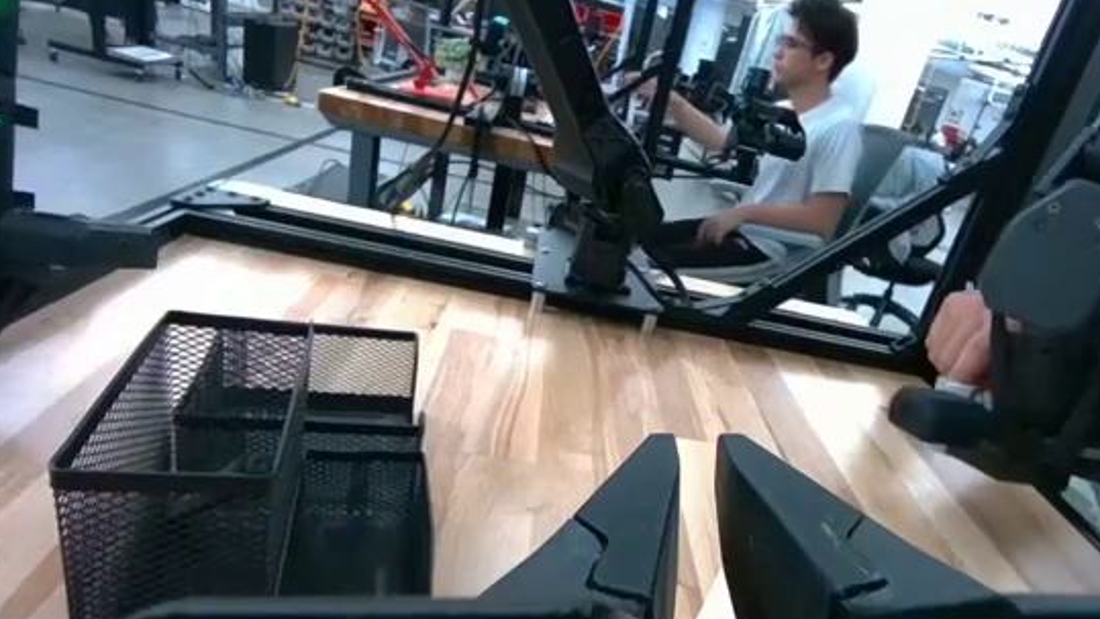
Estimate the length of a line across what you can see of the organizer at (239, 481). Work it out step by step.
True size ≈ 14.4 cm
Edges: (57, 507), (421, 459)
Size in pixels = √((421 - 57)² + (507 - 459)²) = 367 px
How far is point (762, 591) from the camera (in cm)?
8.0
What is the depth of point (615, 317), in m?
0.633
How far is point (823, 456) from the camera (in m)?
0.496
